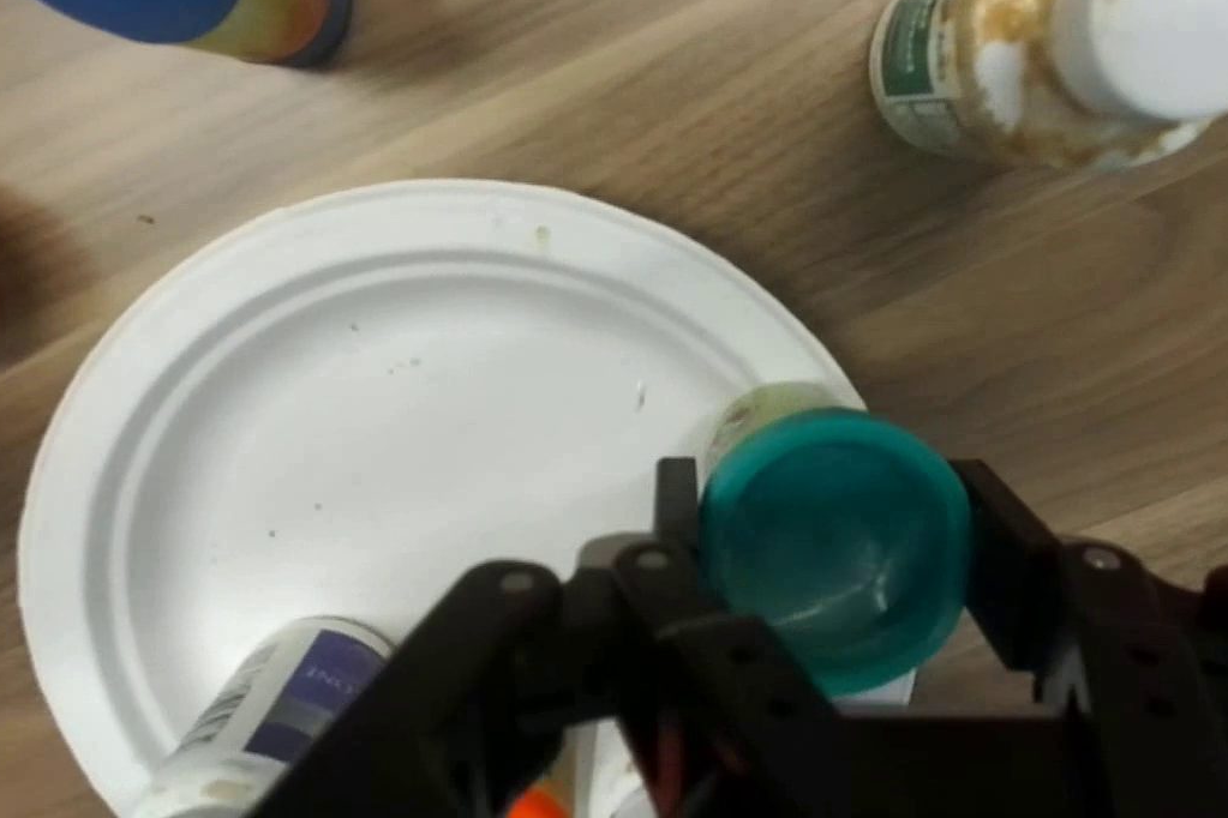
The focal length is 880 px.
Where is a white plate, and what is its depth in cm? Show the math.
Position in the image: (378, 406)
Edges: (21, 606), (694, 243)
Span in pixels = sqrt((694 - 21)^2 + (606 - 243)^2) = 765 px
Real span ≈ 18.4 cm
Depth = focal length * real span / span in pixels = 880 * 18.4 / 765 = 21.2 cm
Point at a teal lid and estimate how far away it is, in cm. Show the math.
Position in the image: (832, 540)
Edges: (738, 446), (950, 632)
Span in pixels = sqrt((950 - 738)^2 + (632 - 446)^2) = 282 px
Real span ≈ 4.9 cm
Depth = focal length * real span / span in pixels = 880 * 4.9 / 282 = 15.3 cm
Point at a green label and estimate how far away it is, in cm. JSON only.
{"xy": [906, 36], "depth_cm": 16.3}
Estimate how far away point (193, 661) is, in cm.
23.9
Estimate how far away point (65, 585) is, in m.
0.21
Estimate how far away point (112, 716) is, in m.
0.23
